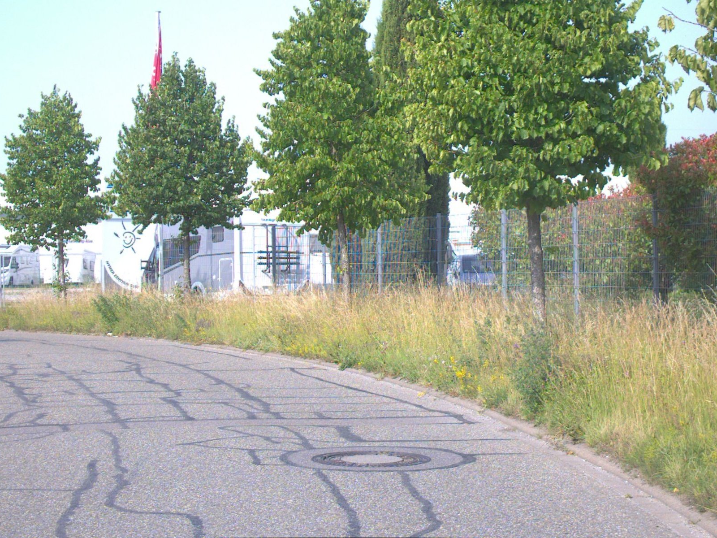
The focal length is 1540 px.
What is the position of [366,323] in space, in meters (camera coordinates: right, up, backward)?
(0.12, -0.76, -21.38)

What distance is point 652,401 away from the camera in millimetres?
11056

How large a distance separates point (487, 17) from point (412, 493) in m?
7.07

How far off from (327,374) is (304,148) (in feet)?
19.0

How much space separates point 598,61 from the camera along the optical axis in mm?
15384

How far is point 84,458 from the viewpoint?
1129cm

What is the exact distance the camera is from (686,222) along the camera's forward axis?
19.5m

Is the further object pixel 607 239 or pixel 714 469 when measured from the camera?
pixel 607 239

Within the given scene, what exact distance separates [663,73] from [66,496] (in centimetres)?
892

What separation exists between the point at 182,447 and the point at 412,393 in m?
5.08

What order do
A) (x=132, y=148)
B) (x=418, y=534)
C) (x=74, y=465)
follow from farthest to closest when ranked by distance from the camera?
1. (x=132, y=148)
2. (x=74, y=465)
3. (x=418, y=534)

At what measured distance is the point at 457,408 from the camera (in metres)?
15.0

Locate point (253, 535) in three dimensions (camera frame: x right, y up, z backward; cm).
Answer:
(-56, -141, -819)

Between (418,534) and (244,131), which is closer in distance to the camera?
(418,534)

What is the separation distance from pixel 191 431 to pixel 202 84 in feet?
62.6

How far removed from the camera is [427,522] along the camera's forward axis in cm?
864

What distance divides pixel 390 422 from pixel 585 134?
3.76 meters

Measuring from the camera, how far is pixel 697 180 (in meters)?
19.0

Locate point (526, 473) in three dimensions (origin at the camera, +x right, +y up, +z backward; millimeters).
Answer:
(1143, -1381, -10469)

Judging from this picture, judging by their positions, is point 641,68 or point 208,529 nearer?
point 208,529

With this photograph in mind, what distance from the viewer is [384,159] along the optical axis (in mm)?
23169

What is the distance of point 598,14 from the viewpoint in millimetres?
15491

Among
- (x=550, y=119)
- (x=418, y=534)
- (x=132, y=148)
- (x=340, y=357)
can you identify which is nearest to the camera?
(x=418, y=534)
